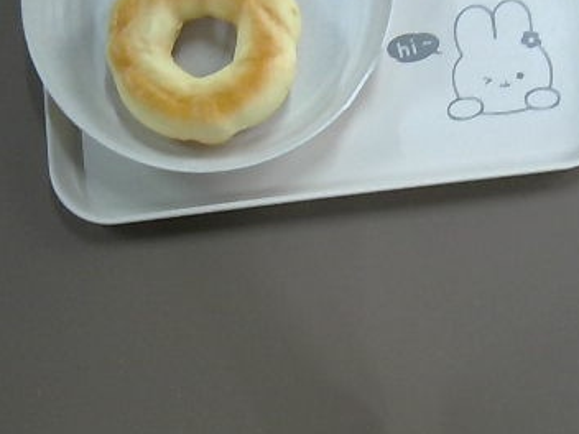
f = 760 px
**Question:** How far off is the spot at pixel (33, 46) from whoever took this picture? Report lengths in inches.
**Answer:** 16.6

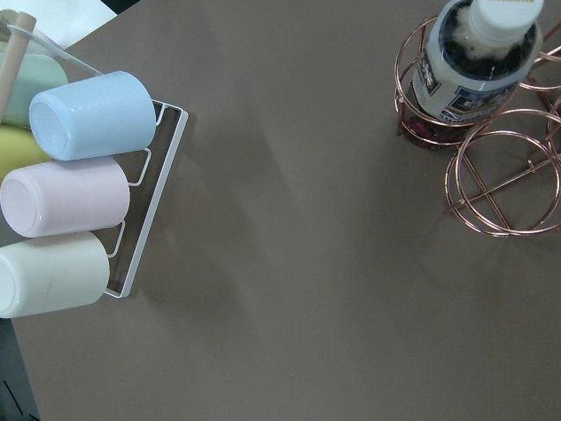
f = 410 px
**Question:** How far off is the spot at pixel (9, 78) from whoever took this picture? Report lengths in inches.
**Answer:** 13.1

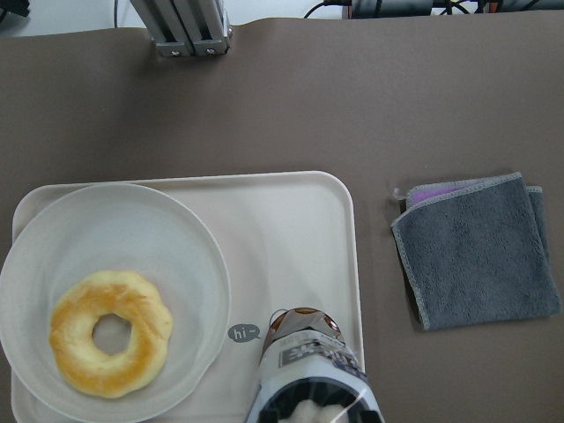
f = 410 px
**Question:** How far off is the spot at pixel (463, 248) from whoever took this picture? Report lengths in inches.
**Answer:** 14.3

